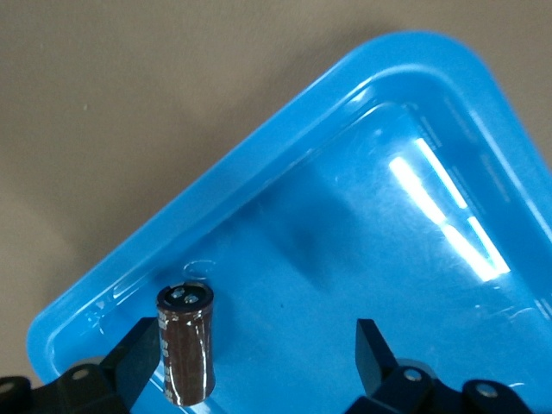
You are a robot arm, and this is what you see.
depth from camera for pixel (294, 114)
Around 125 mm.
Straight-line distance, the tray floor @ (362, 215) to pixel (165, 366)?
Around 131 mm.
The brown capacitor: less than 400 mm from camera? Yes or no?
Yes.
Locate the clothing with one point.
Clothing not visible.
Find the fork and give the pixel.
No fork visible.
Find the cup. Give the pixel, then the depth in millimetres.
No cup in this image.
